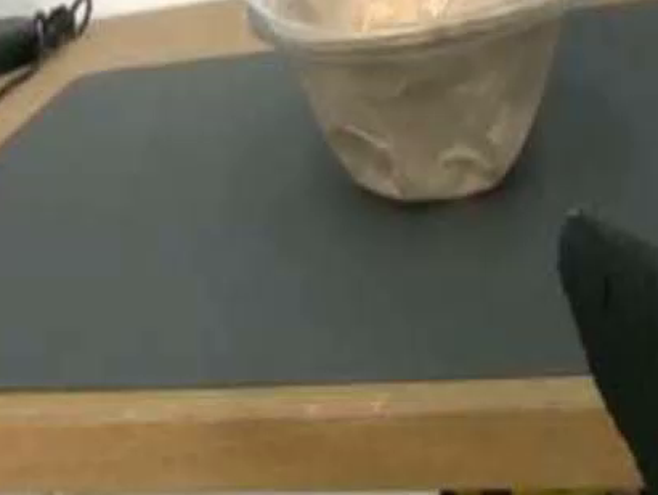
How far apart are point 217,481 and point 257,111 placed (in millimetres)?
258

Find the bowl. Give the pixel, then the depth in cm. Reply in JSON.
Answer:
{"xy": [427, 61], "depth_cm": 28.1}

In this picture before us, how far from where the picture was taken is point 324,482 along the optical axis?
251 mm

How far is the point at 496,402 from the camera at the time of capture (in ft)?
0.787

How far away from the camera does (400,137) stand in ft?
1.024

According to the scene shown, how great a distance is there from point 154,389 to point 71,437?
0.031 m

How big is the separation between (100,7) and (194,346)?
0.666 meters

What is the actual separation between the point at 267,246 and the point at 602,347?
22.2cm

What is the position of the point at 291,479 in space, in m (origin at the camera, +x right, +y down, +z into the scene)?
(-0.013, 0.056, 0.252)

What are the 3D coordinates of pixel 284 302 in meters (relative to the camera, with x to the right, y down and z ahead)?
(-0.017, 0.016, 0.295)

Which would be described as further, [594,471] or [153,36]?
[153,36]

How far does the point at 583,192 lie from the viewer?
1.115 feet

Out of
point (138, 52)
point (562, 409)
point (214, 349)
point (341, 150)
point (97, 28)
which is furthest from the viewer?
point (97, 28)

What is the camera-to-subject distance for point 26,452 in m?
0.260

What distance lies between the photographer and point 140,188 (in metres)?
0.402

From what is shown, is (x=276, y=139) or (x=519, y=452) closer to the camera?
(x=519, y=452)

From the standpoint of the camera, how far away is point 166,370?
268mm

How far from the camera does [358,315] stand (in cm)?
28.2
